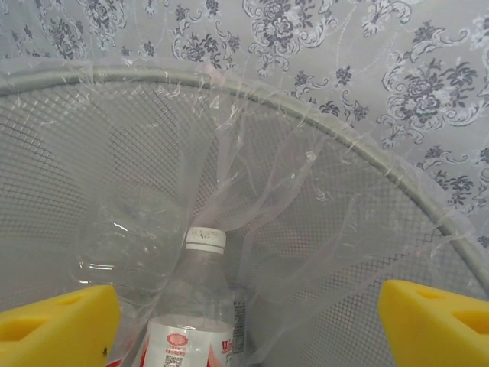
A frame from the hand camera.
Query: Toward the bin located at (367, 152), does the white-capped bottle located at (191, 306) need to move up or down in the image?
A. down B. up
Result: B
Query: Which direction, right or left, gets the white-capped bottle located at (191, 306) over to the bin located at (367, 152)?
A. left B. right
Result: B
